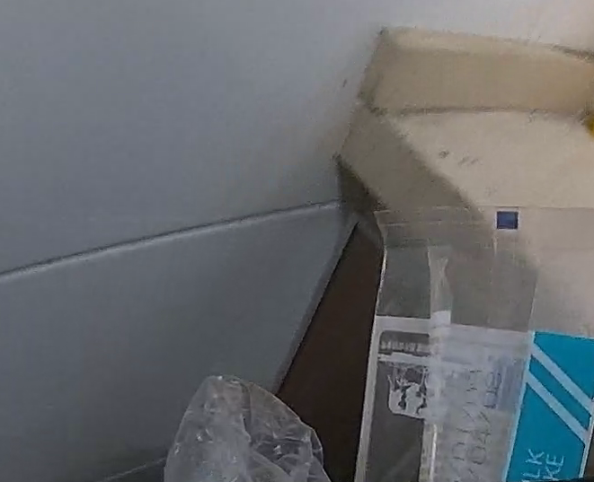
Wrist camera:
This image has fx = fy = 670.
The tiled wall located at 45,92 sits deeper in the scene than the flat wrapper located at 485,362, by 3.1 inches.
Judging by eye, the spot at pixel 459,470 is 6.3 inches from the camera.
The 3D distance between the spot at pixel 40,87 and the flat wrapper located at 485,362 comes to 7.3 inches.
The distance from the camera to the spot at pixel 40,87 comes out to 9.4 inches.
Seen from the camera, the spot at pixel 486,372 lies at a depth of 6.4 inches.
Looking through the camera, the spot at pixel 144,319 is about 14.6 inches away.
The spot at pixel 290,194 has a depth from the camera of 14.6 inches.
